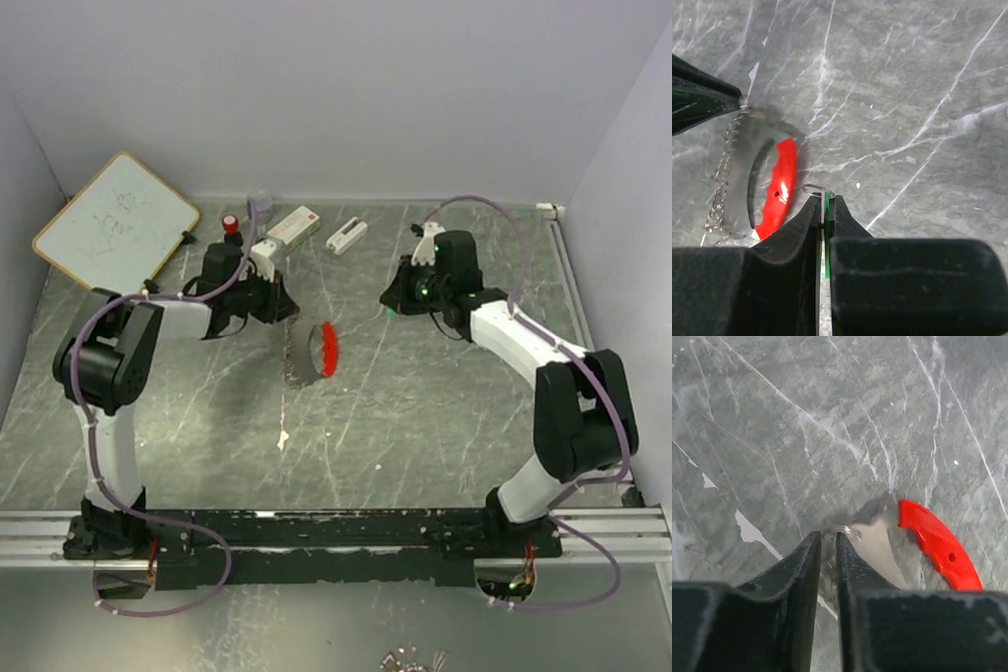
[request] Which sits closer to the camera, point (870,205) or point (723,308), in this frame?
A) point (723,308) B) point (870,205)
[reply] A
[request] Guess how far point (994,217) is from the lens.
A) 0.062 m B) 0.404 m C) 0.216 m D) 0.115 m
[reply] C
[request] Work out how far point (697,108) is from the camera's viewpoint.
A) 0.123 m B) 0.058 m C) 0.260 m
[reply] C
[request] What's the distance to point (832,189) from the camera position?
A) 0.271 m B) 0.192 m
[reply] A
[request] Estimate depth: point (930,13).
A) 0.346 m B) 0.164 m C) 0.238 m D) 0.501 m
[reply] C
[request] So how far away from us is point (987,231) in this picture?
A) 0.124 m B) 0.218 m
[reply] B
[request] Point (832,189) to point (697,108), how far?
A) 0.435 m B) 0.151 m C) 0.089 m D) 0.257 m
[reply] B
